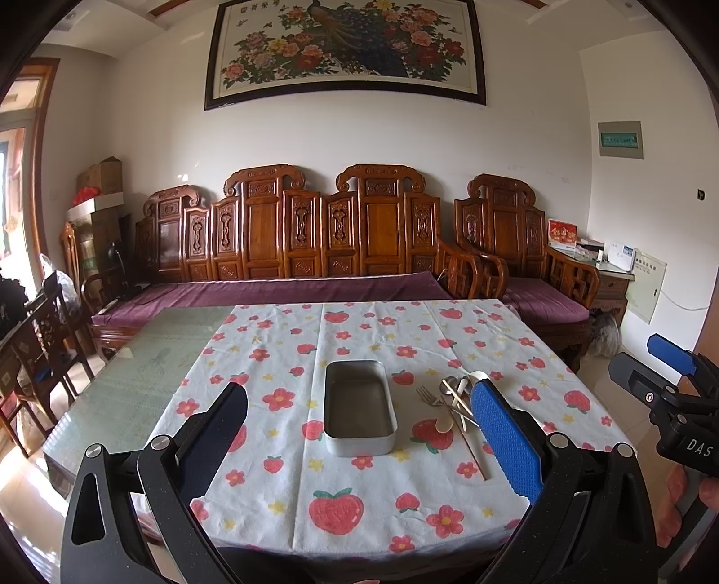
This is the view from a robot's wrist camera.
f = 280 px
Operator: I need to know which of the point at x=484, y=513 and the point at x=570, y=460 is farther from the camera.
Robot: The point at x=484, y=513
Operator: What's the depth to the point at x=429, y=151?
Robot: 1.44 meters
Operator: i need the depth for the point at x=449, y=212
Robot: 1.58 meters
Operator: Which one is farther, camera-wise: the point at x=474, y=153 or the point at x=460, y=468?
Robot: The point at x=474, y=153
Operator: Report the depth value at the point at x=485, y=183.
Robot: 1.47 meters
